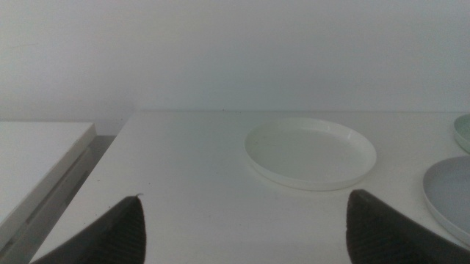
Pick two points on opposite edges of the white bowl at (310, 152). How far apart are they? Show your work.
Physical size ≈ 17.9 cm
Opposite edges: (244, 144), (374, 164)
Size in the image = √((374 - 244)² + (164 - 144)²) = 132 px
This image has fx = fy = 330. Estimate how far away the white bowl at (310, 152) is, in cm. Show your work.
Distance = focal length × physical size / size in the image = 330 × 17.9 / 132 = 44.7 cm
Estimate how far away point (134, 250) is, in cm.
10.7
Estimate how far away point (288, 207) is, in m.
0.384
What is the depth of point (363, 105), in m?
0.638
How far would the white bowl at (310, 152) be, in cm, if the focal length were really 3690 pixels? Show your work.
Distance = focal length × physical size / size in the image = 3690 × 17.9 / 132 = 500.4 cm
